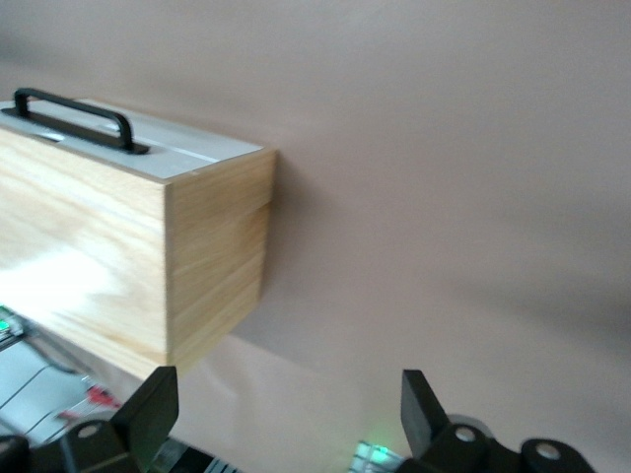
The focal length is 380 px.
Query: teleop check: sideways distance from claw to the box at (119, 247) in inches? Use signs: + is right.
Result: -7.3
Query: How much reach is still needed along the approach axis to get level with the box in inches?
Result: 8.6
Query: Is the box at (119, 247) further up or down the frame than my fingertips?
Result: up
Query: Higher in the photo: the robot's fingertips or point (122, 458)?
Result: the robot's fingertips
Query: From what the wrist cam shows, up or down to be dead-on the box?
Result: up
